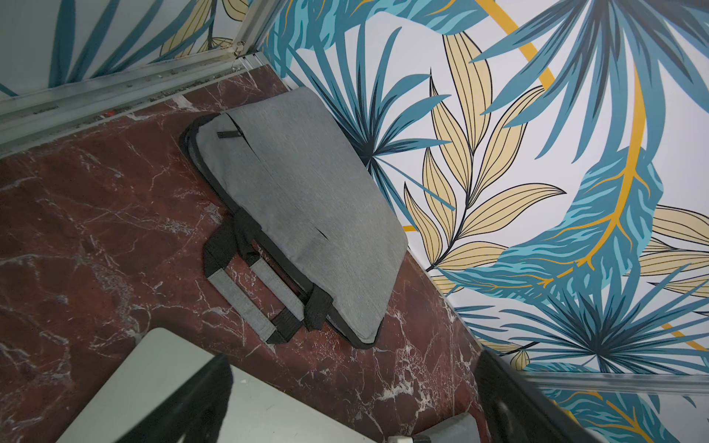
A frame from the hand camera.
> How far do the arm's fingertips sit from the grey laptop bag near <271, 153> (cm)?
34.8 cm
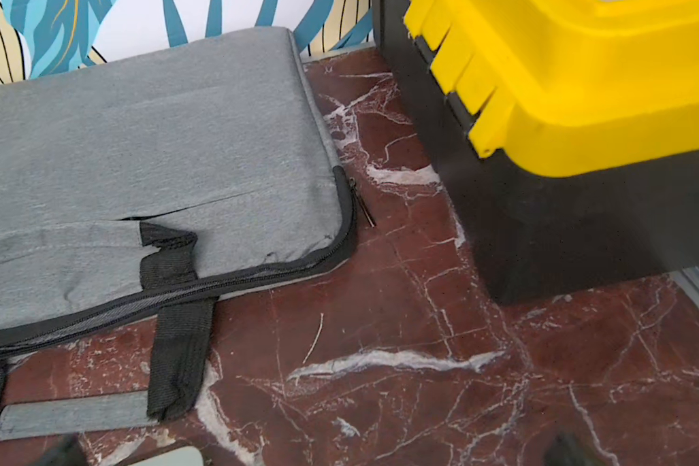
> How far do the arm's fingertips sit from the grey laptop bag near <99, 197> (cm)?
32.9 cm
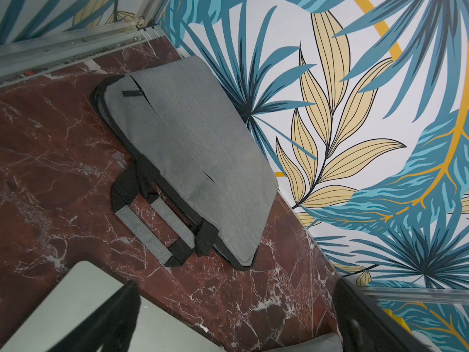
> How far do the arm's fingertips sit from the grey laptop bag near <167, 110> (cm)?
33.9 cm
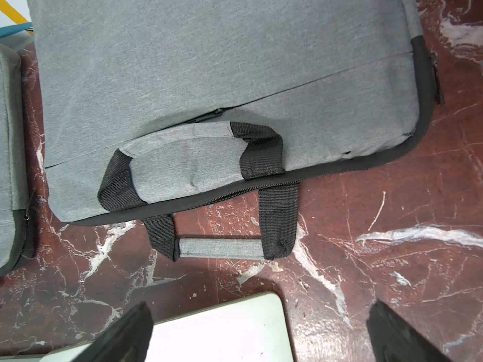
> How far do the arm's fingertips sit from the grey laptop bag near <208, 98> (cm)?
17.7 cm
